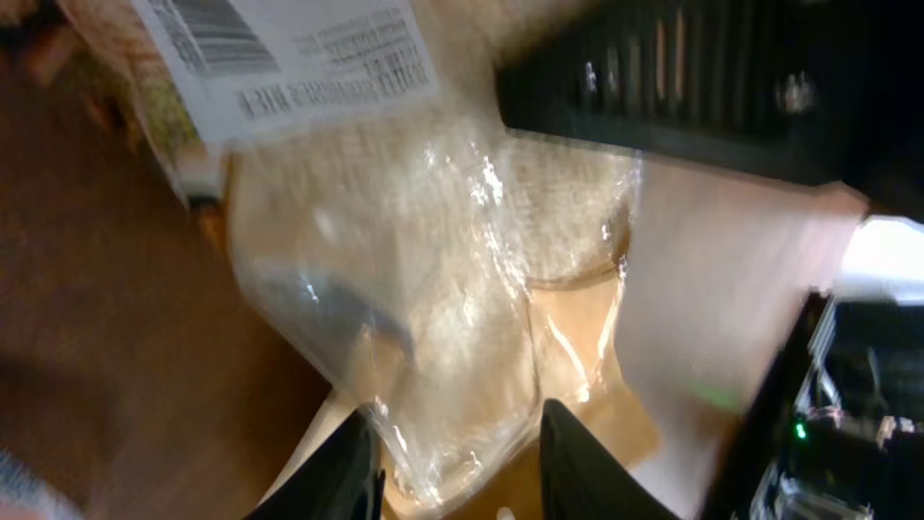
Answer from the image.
Where is the white barcode label @ (280,64) relative to my fingertips, in my own frame? Left by 0.046 m; up by 0.065 m; forward by 0.059 m.
